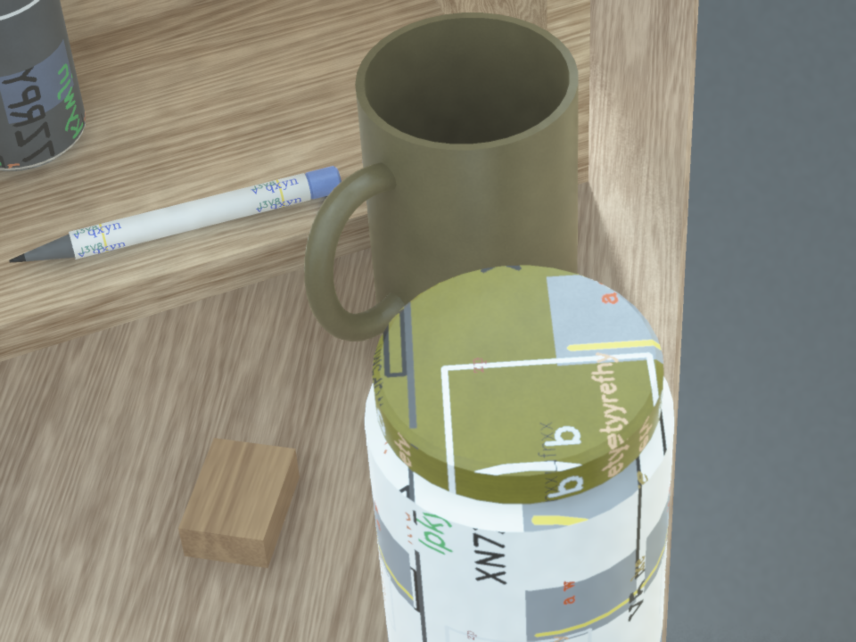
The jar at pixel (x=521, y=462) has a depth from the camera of 48.0 centimetres.
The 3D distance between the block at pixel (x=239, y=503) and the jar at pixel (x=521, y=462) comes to 18.3 centimetres.
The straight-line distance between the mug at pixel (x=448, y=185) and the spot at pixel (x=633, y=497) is 16.7 centimetres.
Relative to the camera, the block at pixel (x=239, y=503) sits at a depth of 63.9 centimetres.
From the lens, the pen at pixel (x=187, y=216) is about 72.5 centimetres away.
